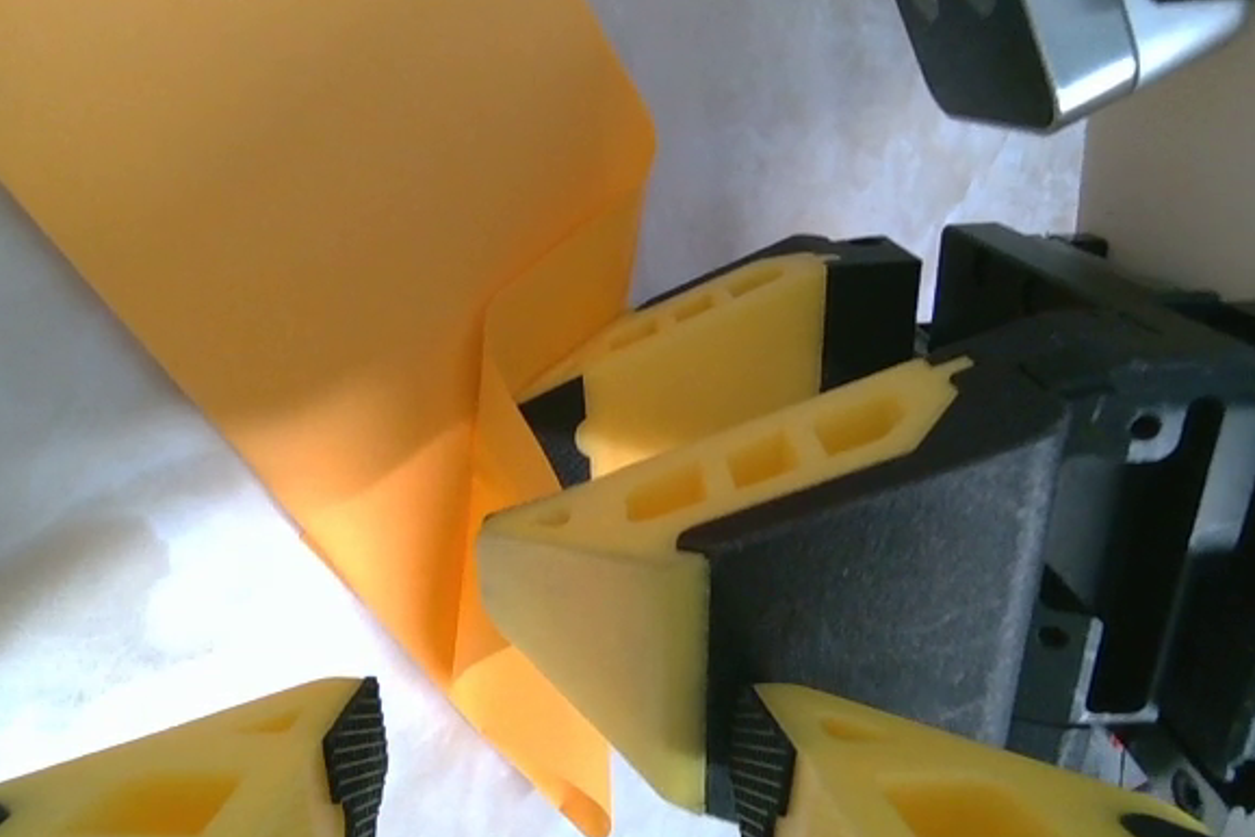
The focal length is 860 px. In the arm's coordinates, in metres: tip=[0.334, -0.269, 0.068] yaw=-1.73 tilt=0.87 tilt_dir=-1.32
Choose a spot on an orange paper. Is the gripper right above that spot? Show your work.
Orange paper: at (324, 124)
Spot straight below the gripper: (302, 599)
Error right in the picture: about 0.005 m
Error up in the picture: about 0.070 m
Picture right, in the arm's axes = (cos(yaw), sin(yaw)) = (cos(-1.73), sin(-1.73)) = (-0.159, -0.987)
Picture up, in the arm's axes = (-sin(yaw), cos(yaw)) = (0.987, -0.159)
Move = error right * picture right + error up * picture up = 0.005 * (-0.159, -0.987) + 0.070 * (0.987, -0.159) = (0.068, -0.016) m
New position = tip + move = (0.334, -0.269) + (0.068, -0.016) = (0.402, -0.285) m
Length of the move = sqrt(0.068^2 + (-0.016)^2) = 0.070 m
Lined up (within 0.02 m)? 0.070 >= 0.02, so no
